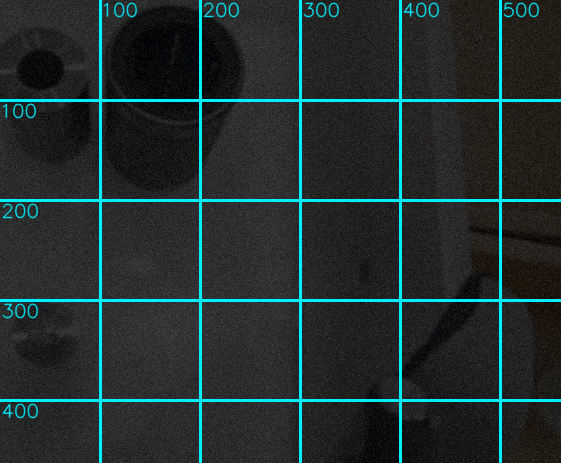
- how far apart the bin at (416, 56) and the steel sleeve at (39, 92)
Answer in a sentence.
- Going straight from the bin at (416, 56) to the steel sleeve at (39, 92) covers 14.1 centimeters.
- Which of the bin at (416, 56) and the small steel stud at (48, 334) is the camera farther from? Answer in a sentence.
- Comparing the bin at (416, 56) with the small steel stud at (48, 334), the object at greater depth is the bin.
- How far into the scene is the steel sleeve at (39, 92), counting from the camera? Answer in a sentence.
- The steel sleeve at (39, 92) is at a depth of 17.4 centimeters.
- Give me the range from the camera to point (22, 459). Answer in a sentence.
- Seen from the camera, point (22, 459) lies at a depth of 18.2 centimeters.
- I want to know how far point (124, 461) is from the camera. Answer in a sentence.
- Point (124, 461) appears at a camera distance of 19.7 centimeters.
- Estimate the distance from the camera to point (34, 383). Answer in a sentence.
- Judging by eye, point (34, 383) is 19.1 centimeters from the camera.
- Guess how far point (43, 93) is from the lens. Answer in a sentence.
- In this image, the depth of point (43, 93) is roughly 17.4 centimeters.
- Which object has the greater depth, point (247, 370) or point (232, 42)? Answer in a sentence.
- Given point (247, 370) and point (232, 42), the farther one from the lens is point (247, 370).
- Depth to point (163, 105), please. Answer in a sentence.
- Point (163, 105) sits 16.9 centimeters from the camera.
